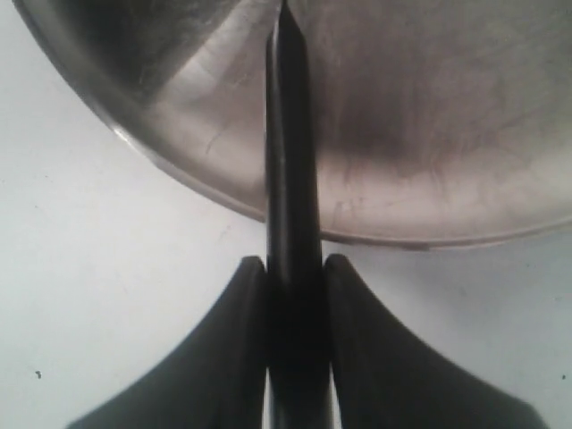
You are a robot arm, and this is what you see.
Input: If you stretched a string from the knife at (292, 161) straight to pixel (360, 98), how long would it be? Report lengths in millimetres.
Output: 24mm
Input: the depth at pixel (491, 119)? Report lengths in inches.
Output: 4.1in
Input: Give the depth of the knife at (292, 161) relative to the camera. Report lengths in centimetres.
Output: 10.7cm
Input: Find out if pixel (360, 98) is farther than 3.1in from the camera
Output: yes
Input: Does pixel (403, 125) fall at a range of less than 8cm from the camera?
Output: no
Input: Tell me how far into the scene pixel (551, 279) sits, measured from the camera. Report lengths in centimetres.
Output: 15.0cm
